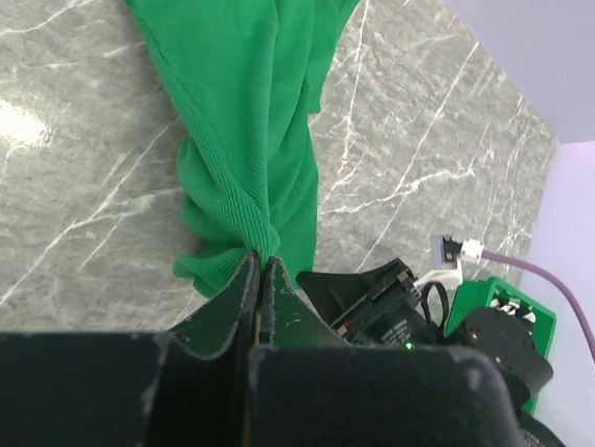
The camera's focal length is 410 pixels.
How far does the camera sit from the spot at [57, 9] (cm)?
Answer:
The camera is 31.7 cm from the spot at [57, 9].
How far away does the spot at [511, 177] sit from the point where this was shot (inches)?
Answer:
Somewhere near 29.3 in.
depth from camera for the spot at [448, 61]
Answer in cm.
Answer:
About 61.3 cm.
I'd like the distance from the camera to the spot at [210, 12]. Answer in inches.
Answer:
Around 13.9 in.
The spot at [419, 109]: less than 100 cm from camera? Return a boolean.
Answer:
True
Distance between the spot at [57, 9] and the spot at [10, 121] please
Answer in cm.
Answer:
The distance is about 9.9 cm.
